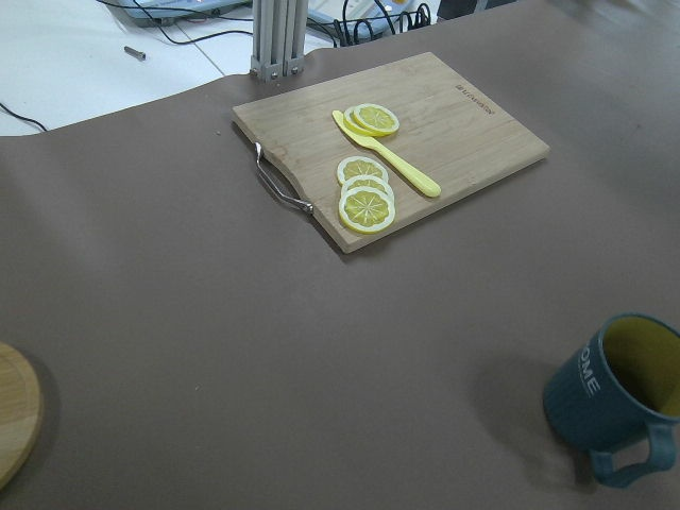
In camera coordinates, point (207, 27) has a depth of 0.905 m.
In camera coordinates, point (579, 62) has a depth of 0.819 m.
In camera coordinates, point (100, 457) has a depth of 0.350 m.
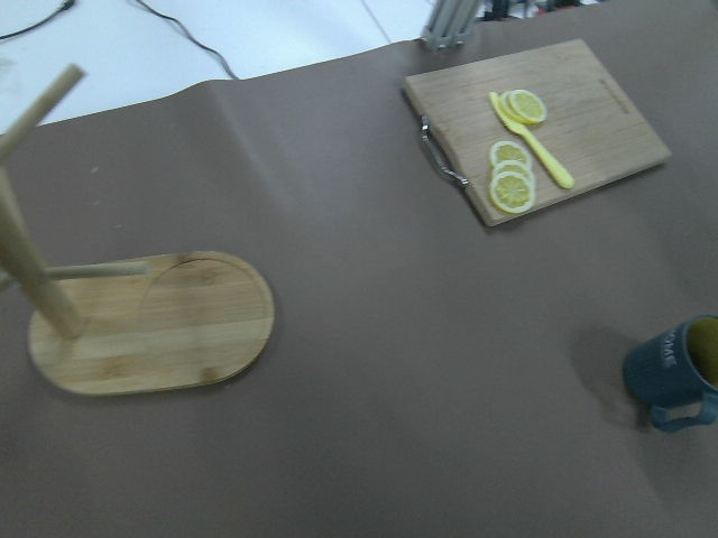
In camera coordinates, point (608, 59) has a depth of 0.837 m.
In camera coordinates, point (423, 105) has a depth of 0.684 m.
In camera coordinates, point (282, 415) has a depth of 0.494 m.
